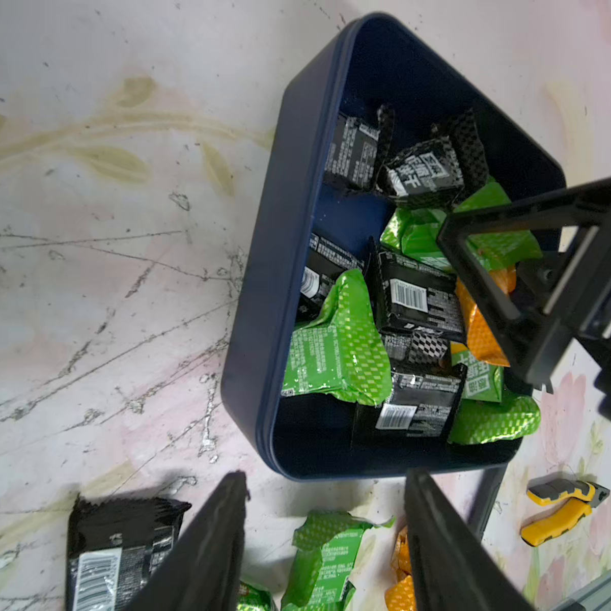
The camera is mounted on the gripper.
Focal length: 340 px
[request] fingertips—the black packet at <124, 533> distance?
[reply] 10.9 centimeters.
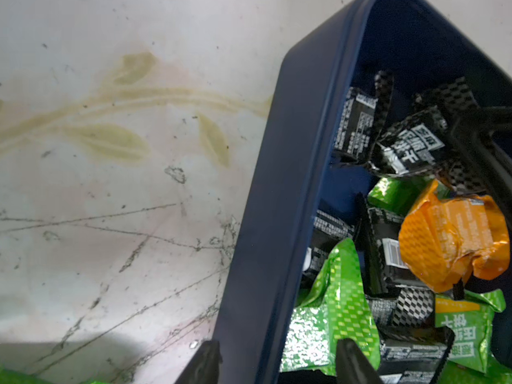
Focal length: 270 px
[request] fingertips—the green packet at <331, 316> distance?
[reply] 4.7 centimeters.
